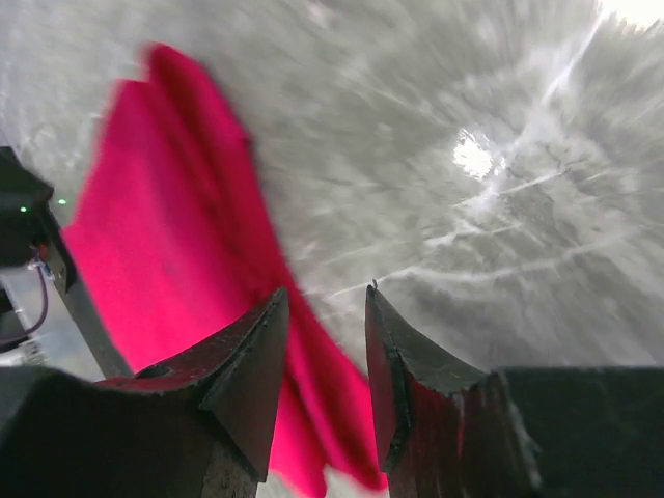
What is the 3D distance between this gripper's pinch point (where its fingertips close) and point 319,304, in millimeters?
53

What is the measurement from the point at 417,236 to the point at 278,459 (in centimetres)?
14.1

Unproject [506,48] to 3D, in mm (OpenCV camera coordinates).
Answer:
(47, -56, 114)

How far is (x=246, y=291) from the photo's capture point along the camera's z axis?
0.213 metres

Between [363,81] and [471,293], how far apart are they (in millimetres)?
85

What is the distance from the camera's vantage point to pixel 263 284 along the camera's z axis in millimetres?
210

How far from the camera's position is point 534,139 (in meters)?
0.116

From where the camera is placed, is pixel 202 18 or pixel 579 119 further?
pixel 202 18

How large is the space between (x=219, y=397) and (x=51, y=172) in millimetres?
483

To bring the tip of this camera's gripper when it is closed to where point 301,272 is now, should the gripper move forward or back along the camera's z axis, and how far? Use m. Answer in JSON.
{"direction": "forward", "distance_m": 0.054}

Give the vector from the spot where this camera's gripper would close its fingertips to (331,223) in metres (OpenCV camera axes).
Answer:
(0.001, -0.029, 0.031)

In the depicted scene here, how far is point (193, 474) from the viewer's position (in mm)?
65

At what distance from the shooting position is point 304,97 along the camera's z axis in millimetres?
169

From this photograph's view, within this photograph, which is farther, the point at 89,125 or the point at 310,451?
the point at 89,125

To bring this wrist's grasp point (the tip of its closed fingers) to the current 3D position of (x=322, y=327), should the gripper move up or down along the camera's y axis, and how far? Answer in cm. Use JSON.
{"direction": "down", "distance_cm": 2.2}

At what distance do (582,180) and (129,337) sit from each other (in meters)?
0.322

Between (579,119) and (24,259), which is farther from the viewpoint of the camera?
(24,259)

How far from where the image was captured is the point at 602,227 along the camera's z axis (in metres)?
0.111

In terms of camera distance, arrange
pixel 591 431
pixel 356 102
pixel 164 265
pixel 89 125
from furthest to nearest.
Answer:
pixel 89 125, pixel 164 265, pixel 356 102, pixel 591 431

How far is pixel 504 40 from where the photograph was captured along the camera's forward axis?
11.4 centimetres

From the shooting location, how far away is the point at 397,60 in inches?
5.38

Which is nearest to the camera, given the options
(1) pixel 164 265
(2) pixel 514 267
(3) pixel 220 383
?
(3) pixel 220 383

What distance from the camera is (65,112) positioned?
1.169 feet

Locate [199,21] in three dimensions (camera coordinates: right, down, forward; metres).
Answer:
(-0.069, -0.111, 0.199)

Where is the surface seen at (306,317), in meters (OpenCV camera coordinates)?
(-0.017, 0.036, 0.205)
